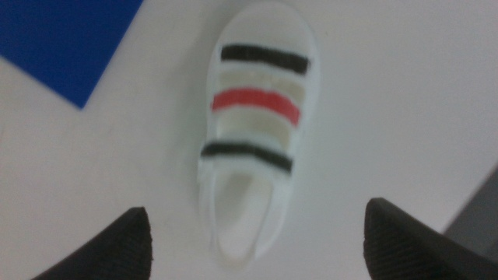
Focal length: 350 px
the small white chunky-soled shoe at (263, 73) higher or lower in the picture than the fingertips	higher
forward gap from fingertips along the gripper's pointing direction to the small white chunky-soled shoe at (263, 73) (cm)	5.4
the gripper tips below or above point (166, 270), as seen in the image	above
